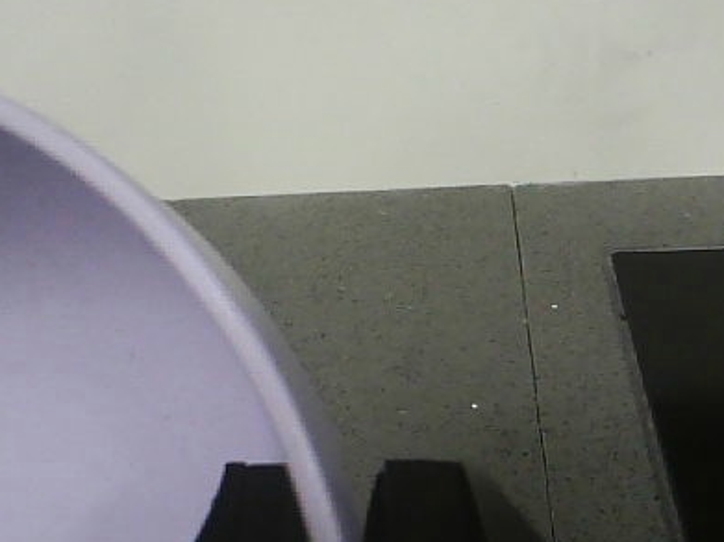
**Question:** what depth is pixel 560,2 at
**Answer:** 63.3 centimeters

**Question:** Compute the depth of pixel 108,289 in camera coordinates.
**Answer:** 14.5 centimeters

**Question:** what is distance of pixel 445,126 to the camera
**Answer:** 69.3 centimeters

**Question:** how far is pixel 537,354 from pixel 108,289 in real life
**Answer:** 43.5 centimeters

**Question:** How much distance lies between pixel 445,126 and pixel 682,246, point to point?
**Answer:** 19.2 centimeters

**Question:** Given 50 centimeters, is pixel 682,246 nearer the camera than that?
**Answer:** no

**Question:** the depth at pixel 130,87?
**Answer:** 69.5 centimeters

